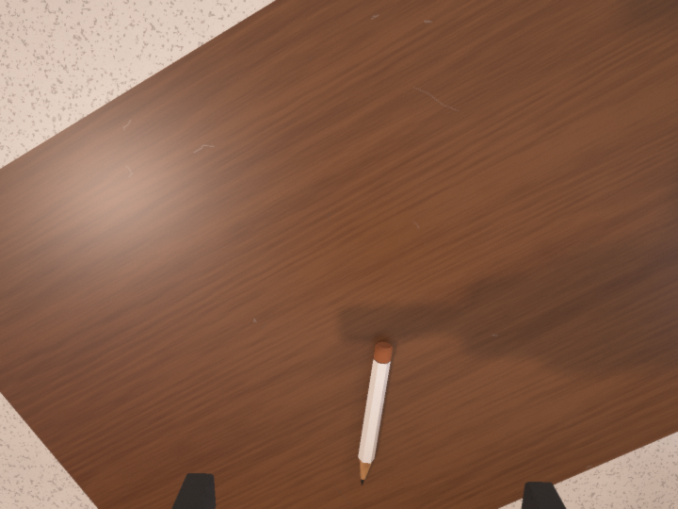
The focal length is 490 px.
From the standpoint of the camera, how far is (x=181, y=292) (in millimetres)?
255

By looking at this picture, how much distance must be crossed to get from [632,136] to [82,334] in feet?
0.98

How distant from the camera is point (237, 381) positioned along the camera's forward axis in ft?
0.89

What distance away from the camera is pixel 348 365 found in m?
0.27

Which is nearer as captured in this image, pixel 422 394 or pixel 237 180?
pixel 237 180

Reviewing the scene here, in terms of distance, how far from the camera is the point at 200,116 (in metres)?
0.23

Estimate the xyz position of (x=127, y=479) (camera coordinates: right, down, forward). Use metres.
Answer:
(-0.125, 0.133, 0.288)

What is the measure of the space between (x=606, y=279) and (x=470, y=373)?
0.09 meters

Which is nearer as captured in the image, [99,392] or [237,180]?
[237,180]

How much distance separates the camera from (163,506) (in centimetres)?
29.3

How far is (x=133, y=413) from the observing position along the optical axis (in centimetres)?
27.5

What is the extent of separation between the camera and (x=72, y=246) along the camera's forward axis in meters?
0.25

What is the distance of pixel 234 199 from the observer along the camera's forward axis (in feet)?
0.79

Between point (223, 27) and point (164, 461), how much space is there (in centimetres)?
23.8

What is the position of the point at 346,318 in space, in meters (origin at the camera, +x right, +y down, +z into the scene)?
(0.004, 0.034, 0.260)

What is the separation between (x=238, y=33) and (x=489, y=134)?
0.414ft

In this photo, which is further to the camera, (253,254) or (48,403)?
(48,403)
